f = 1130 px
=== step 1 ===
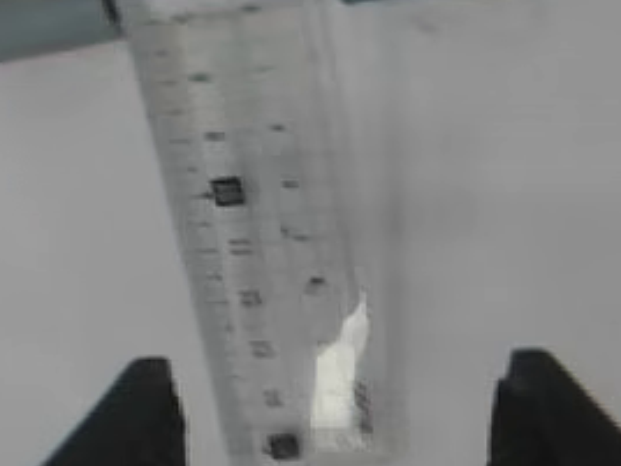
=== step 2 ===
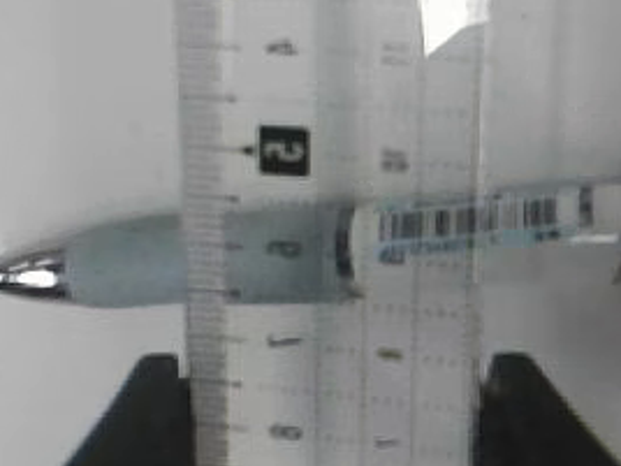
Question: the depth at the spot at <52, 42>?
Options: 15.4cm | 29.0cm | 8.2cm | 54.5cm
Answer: 15.4cm

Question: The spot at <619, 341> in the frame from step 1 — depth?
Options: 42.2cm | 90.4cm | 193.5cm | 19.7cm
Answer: 19.7cm

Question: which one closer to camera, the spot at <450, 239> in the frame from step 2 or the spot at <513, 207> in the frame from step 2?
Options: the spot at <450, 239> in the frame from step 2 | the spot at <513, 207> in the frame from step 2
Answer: the spot at <450, 239> in the frame from step 2

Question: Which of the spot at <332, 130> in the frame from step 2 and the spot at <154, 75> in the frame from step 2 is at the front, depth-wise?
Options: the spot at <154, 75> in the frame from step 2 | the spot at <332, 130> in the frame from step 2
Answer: the spot at <332, 130> in the frame from step 2

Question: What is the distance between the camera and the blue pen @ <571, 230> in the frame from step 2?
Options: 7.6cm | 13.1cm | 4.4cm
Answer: 13.1cm

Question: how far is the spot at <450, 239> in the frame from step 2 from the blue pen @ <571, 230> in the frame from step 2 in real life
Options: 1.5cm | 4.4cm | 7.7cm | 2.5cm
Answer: 2.5cm

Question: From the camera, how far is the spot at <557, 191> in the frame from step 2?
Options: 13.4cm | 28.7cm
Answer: 13.4cm

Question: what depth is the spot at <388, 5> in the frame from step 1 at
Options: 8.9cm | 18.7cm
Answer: 18.7cm

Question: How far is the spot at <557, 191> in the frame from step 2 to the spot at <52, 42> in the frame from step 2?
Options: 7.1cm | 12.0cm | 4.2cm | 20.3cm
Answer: 7.1cm

